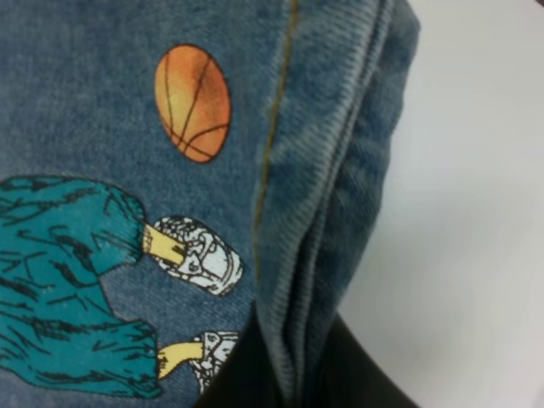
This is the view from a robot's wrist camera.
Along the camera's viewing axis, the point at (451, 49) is 26.8 cm out.
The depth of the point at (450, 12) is 26.3 cm.
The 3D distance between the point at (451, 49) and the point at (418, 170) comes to 6.4 cm.
